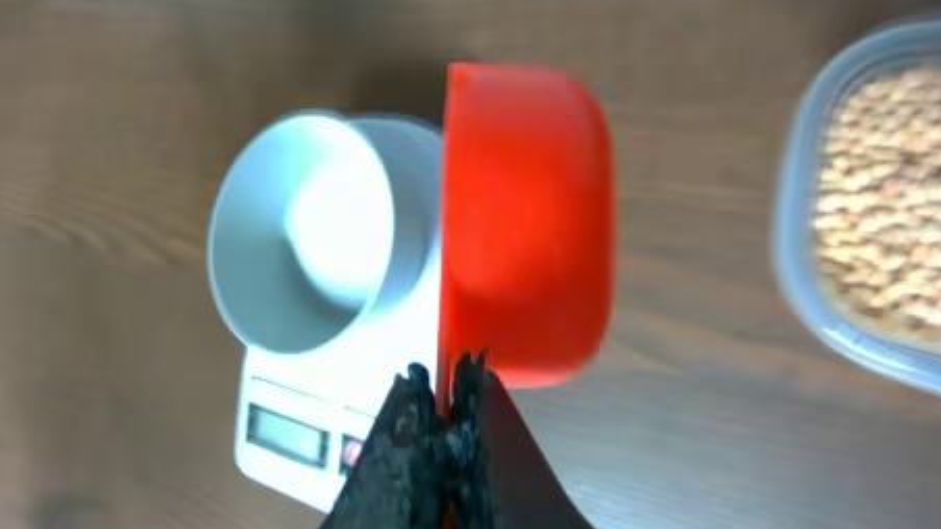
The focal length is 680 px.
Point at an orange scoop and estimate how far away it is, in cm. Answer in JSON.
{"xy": [527, 148], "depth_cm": 11.0}
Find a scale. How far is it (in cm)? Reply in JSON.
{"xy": [315, 390], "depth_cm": 38.3}
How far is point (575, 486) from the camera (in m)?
0.321
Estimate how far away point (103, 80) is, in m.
0.597
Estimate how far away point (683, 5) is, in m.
0.336
